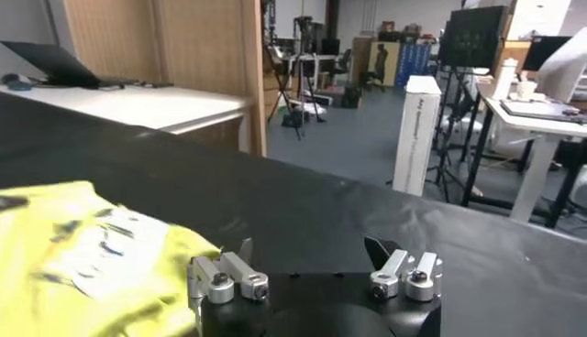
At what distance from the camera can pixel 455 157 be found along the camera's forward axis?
2996 mm

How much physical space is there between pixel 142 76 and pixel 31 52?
0.66 metres

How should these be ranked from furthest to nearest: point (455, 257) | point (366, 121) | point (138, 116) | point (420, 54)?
point (420, 54)
point (366, 121)
point (138, 116)
point (455, 257)

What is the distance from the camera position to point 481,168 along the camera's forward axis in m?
2.81

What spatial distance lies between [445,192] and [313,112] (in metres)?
2.58

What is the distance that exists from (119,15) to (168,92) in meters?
0.81

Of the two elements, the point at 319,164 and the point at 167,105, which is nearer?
the point at 167,105

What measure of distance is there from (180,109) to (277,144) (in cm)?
216.9

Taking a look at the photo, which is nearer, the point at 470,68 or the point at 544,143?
the point at 544,143

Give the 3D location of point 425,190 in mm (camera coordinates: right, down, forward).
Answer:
(986, 130, 2292)

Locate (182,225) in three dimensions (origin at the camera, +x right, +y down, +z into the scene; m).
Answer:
(-0.158, 0.072, 0.420)

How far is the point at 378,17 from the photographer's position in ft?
18.46

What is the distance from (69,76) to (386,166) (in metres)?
2.41

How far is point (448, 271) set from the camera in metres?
0.35

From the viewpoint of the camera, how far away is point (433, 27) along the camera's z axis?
5.50m

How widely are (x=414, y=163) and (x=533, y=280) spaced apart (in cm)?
83.1

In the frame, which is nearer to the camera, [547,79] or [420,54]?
[547,79]

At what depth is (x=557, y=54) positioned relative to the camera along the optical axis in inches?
86.23

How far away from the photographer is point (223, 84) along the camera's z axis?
5.350 ft

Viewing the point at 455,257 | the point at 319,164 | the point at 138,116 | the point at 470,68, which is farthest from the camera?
the point at 319,164

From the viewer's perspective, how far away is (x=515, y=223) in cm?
45.0

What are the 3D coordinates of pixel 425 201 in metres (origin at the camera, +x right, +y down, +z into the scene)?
(0.217, 0.047, 0.503)

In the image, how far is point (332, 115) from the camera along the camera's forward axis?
4.45 m
